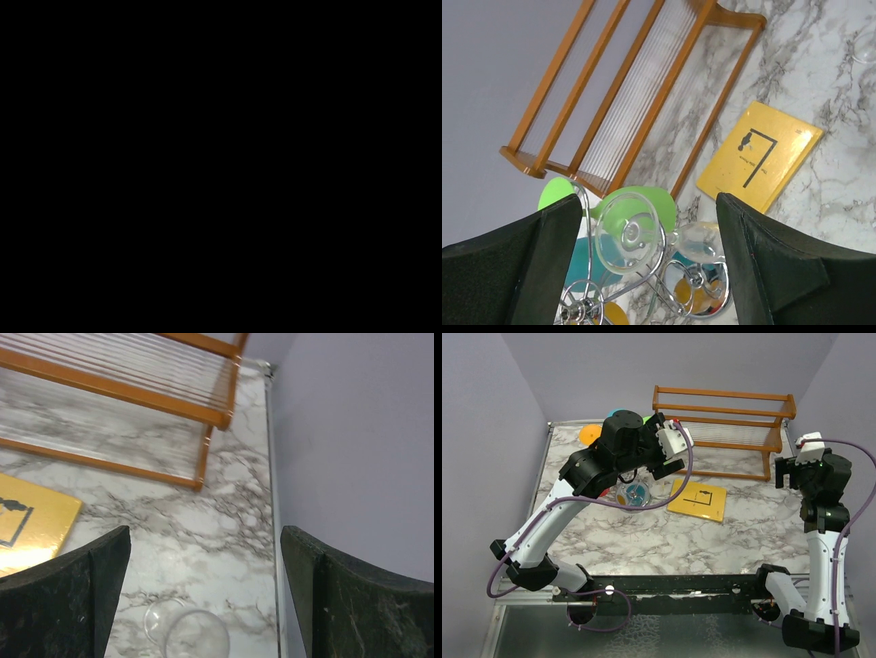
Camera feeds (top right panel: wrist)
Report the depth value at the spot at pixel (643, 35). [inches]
approx. 21.7 in
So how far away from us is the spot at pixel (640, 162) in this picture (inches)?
approx. 26.3 in
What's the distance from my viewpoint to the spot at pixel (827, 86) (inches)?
approx. 19.7 in
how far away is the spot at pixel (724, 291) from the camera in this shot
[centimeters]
approx. 48.2 cm
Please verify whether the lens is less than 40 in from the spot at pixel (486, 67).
yes
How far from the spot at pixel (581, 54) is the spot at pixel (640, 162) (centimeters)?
approx. 28.9 cm
